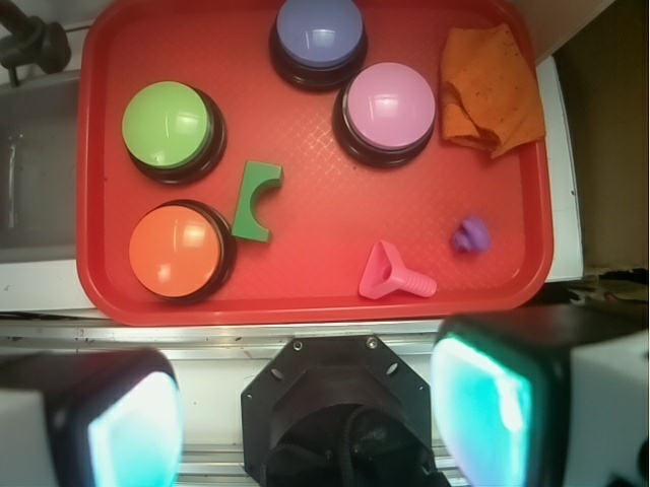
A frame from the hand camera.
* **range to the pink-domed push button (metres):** 0.263
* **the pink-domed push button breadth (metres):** 0.082
